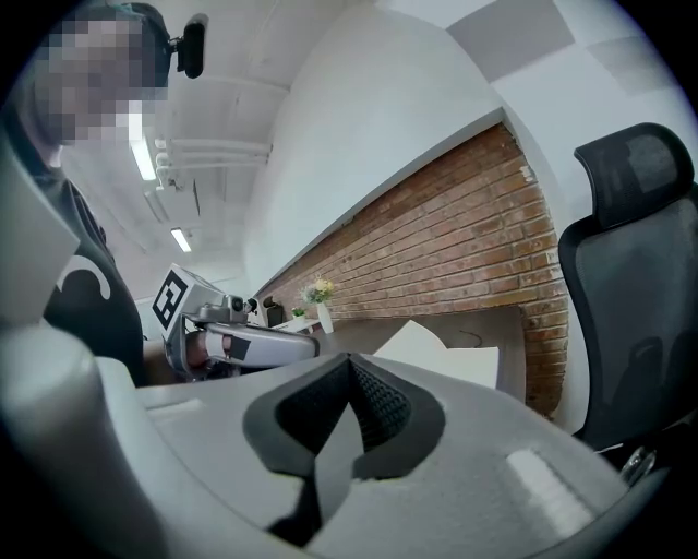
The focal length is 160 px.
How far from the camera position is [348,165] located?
0.797 m

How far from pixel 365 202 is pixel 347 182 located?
153 millimetres

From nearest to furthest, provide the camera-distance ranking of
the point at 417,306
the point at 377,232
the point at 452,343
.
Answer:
the point at 452,343 → the point at 417,306 → the point at 377,232

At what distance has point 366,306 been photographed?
112.3 cm

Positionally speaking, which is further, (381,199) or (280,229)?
(280,229)

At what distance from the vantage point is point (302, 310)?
1.691 m

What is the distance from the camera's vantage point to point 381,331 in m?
0.805

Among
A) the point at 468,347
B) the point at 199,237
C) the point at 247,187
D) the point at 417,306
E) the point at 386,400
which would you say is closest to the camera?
the point at 386,400

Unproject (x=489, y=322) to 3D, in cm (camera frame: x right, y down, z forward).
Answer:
(49.0, 16.1, 46.6)

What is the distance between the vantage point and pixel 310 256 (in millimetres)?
1559

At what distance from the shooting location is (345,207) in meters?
0.891

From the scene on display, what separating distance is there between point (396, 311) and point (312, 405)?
935mm

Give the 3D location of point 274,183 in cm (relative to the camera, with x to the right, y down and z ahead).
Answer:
(-82.3, -102.0, 159.5)

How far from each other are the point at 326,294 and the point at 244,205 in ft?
9.472

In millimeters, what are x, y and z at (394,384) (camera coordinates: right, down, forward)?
(21, 49, 66)

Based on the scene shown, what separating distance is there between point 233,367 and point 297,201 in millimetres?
1393

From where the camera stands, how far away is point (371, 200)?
0.829 metres

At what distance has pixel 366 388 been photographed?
82 millimetres

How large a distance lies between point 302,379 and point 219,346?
10.2 centimetres

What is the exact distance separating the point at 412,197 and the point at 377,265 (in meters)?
0.430

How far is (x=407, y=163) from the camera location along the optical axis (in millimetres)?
572

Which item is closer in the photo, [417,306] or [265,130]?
[417,306]

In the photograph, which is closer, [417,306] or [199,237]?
[417,306]
